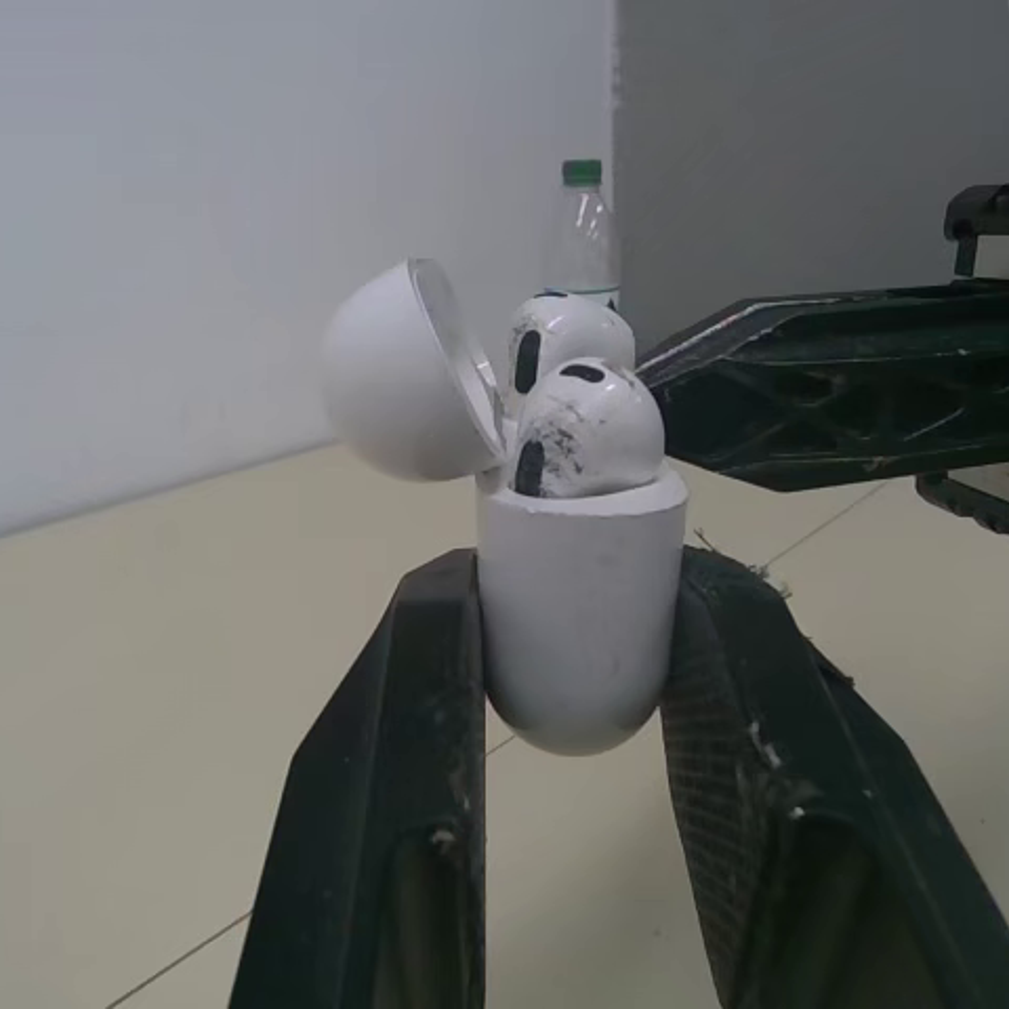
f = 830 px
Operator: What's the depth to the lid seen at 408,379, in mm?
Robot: About 74 mm.
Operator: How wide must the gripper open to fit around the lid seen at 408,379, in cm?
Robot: I'd say 1.6 cm.
